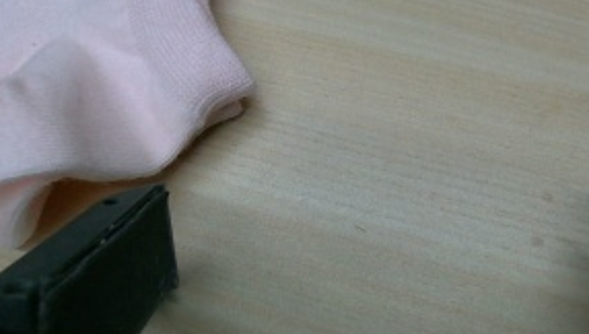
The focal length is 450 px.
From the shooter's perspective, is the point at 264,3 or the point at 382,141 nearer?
the point at 382,141

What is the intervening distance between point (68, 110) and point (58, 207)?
0.087 feet

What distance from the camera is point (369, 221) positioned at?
0.364 ft

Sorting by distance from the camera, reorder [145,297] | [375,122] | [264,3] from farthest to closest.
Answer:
1. [264,3]
2. [375,122]
3. [145,297]

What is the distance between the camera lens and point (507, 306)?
3.88 inches

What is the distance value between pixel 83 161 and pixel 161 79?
0.03m

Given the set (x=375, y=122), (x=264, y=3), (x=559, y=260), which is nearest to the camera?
(x=559, y=260)

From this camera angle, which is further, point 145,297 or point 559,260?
point 559,260

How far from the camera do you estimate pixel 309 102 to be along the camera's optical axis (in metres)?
0.13

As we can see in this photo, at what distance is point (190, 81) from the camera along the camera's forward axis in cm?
12.6

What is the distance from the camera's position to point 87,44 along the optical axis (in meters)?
0.14

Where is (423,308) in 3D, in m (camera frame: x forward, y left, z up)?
(0.101, -0.030, -0.033)

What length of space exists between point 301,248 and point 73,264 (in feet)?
0.18

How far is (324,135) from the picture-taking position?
0.12m

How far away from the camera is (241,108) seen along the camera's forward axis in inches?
5.07

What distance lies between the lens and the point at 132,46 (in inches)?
5.30

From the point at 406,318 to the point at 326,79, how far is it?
0.229 feet

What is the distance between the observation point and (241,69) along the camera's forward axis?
0.412 ft

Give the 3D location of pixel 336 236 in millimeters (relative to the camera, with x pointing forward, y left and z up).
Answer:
(110, -11, -17)

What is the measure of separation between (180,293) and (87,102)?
5.6cm

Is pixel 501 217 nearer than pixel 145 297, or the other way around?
pixel 145 297

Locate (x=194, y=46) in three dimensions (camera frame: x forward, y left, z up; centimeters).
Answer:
(13.2, 2.8, 3.4)

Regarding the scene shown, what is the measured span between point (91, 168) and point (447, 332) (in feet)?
0.29
